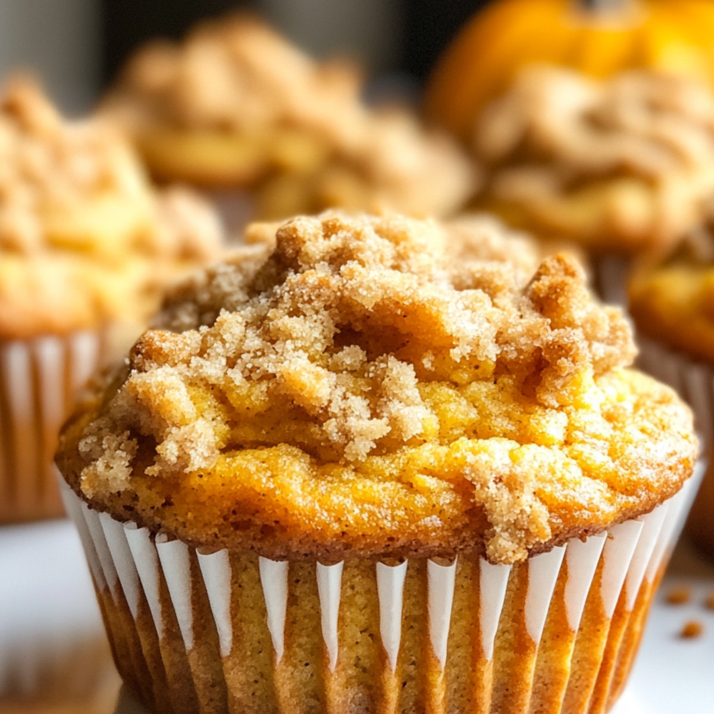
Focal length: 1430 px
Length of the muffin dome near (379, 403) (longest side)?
about 6.9cm
